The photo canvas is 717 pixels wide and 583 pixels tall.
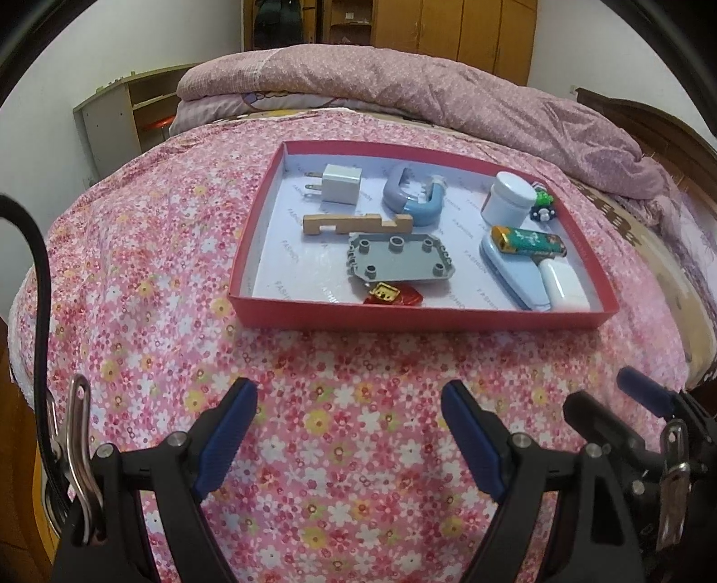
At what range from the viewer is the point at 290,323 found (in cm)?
14.3

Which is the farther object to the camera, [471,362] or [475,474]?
[471,362]

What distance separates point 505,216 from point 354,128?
0.298 meters

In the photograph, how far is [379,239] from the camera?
0.625ft

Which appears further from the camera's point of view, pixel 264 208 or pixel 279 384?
pixel 264 208

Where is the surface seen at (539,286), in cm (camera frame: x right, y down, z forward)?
(13.3, -0.5, 17.4)

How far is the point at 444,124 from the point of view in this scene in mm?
594

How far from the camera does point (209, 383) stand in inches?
5.02

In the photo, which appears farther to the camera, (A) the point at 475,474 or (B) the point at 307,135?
(B) the point at 307,135

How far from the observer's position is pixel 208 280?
0.538 ft

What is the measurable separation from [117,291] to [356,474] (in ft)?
0.592

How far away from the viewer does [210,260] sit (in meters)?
0.172

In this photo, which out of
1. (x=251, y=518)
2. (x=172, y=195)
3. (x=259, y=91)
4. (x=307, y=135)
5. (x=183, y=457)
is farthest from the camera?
(x=259, y=91)

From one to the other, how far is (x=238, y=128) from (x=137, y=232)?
1.133 ft

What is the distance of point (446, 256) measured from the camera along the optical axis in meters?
0.185

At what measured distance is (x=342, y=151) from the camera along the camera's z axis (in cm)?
23.3

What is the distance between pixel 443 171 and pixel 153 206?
0.933 feet

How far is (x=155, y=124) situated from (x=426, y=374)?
5.282 feet

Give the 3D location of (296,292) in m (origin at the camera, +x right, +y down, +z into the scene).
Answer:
(-0.037, 0.000, 0.164)

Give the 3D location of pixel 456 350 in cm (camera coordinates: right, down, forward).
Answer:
(5.8, 3.4, 15.4)

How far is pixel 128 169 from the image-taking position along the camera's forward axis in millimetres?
261

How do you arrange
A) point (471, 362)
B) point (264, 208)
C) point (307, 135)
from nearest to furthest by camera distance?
1. point (471, 362)
2. point (264, 208)
3. point (307, 135)

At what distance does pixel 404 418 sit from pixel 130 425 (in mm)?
157
